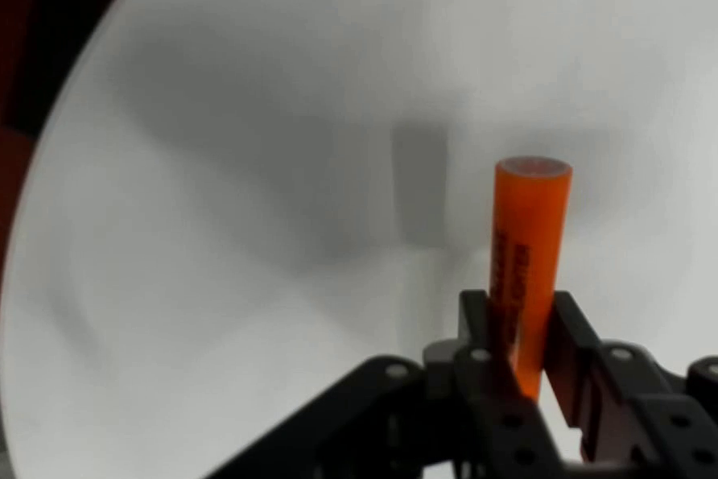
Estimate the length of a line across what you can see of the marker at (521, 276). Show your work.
Real size: about 1.7 cm
Endpoints: (490, 272), (555, 281)
Size in the image = sqrt((555 - 490)^2 + (281 - 272)^2) = 66 px
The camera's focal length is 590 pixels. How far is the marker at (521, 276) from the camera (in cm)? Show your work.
Depth = focal length * real size / size in the image = 590 * 1.7 / 66 = 15.2 cm
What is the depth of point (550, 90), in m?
0.20
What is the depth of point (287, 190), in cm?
21.2
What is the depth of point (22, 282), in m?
0.22
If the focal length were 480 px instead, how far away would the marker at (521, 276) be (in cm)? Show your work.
Depth = focal length * real size / size in the image = 480 * 1.7 / 66 = 12.4 cm
